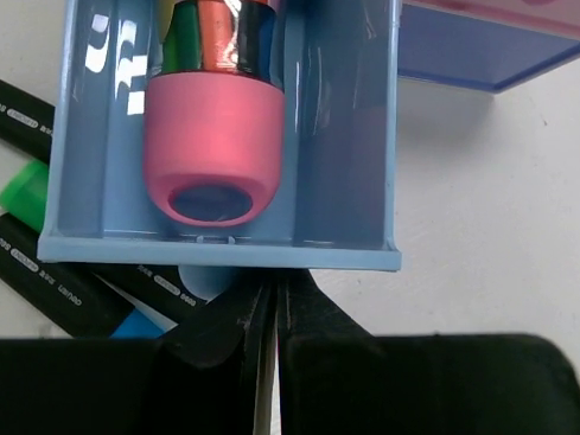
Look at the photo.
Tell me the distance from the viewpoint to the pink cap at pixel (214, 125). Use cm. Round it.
12
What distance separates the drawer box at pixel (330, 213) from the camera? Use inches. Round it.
5
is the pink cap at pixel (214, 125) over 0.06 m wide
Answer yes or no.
no
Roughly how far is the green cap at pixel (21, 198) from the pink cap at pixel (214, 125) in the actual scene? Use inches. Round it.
5
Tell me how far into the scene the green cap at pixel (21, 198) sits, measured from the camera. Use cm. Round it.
21
